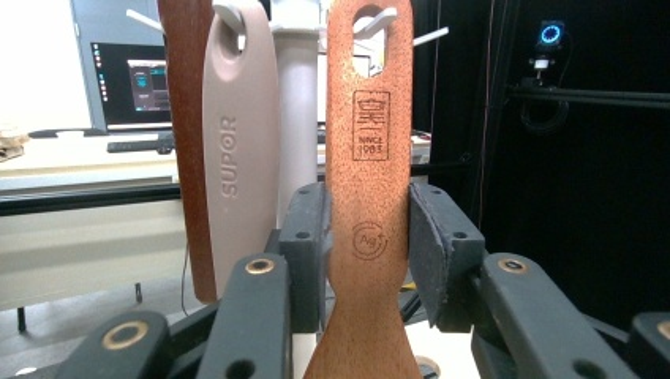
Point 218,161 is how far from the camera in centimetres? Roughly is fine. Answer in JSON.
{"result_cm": 10}

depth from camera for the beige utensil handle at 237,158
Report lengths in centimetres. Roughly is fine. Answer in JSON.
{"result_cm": 10}

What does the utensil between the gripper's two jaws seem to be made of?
Reddish-brown wood

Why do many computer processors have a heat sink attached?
It draws heat away from the processor so it doesn't overheat.

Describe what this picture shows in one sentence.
A dark grey gripper is positioned around a utensil hanging from a white stand beside other hanging utensils, with a desk and computer equipment in the background.

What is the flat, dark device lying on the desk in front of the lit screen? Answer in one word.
Keyboard

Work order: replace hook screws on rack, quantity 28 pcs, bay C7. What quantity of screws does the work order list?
28 pcs

